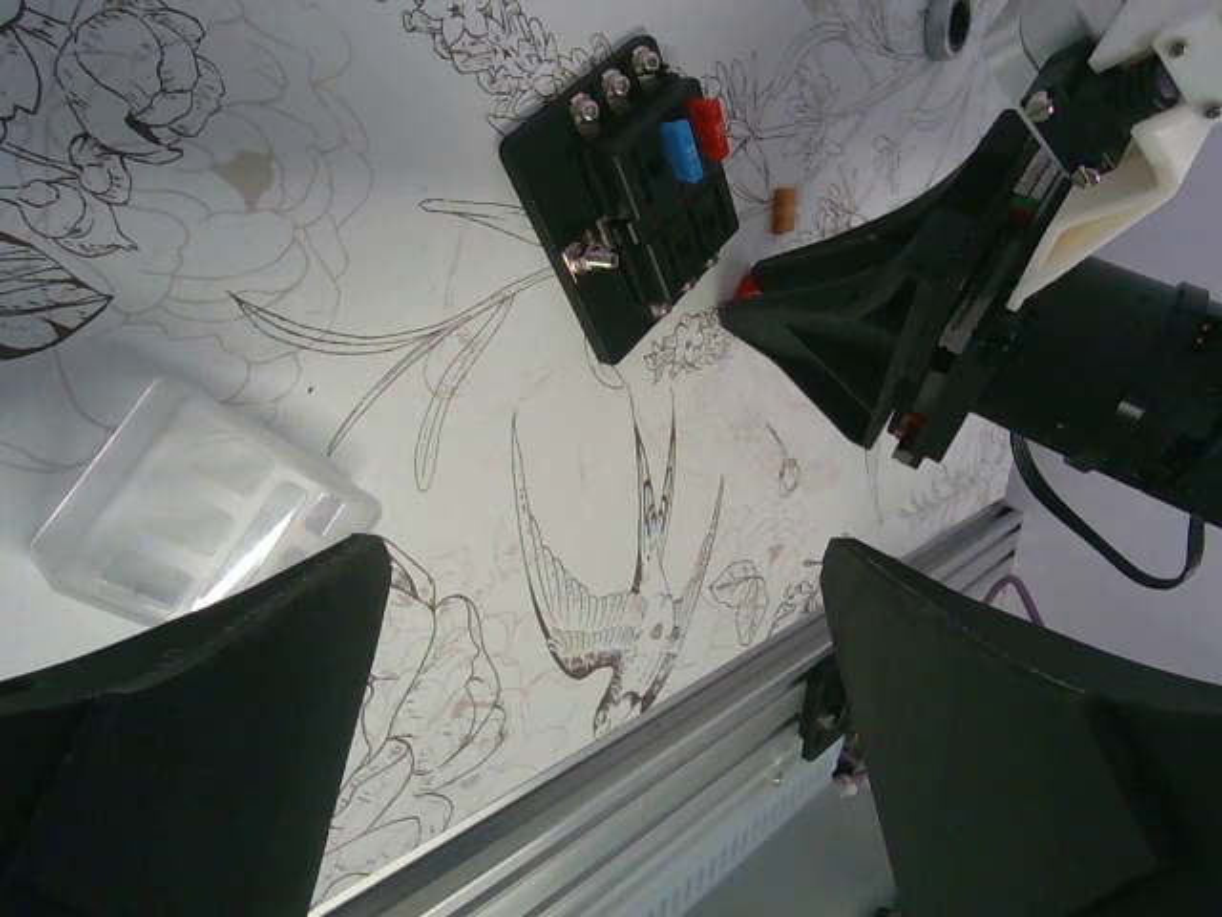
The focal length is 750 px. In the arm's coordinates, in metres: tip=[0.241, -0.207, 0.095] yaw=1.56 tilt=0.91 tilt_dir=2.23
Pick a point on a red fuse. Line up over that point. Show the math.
Red fuse: at (707, 115)
Spot straight below the gripper: (362, 445)
Offset right in the picture ≈ 0.111 m
Offset up in the picture ≈ 0.088 m
Picture right, in the arm's axes = (cos(yaw), sin(yaw)) = (cos(1.56), sin(1.56)) = (0.011, 1.000)
Picture up, in the arm's axes = (-sin(yaw), cos(yaw)) = (-1.000, 0.011)
Move = offset right × picture right + offset up × picture up = 0.111 × (0.011, 1.000) + 0.088 × (-1.000, 0.011) = (-0.087, 0.112) m
Goal = tip + move = (0.241, -0.207) + (-0.087, 0.112) = (0.154, -0.095) m
Length of the move = √((-0.087)² + 0.112²) = 0.142 m
Lined up already (within 0.02 m)? 0.142 ≥ 0.02, so no
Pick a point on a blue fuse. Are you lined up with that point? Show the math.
Blue fuse: at (680, 148)
Spot straight below the gripper: (362, 445)
Offset right in the picture ≈ 0.099 m
Offset up in the picture ≈ 0.079 m
Picture right, in the arm's axes = (cos(yaw), sin(yaw)) = (cos(1.56), sin(1.56)) = (0.011, 1.000)
Picture up, in the arm's axes = (-sin(yaw), cos(yaw)) = (-1.000, 0.011)
Move = offset right × picture right + offset up × picture up = 0.099 × (0.011, 1.000) + 0.079 × (-1.000, 0.011) = (-0.078, 0.100) m
Goal = tip + move = (0.241, -0.207) + (-0.078, 0.100) = (0.163, -0.107) m
Length of the move = √((-0.078)² + 0.100²) = 0.127 m
Lined up (within 0.02 m)? 0.127 ≥ 0.02, so no
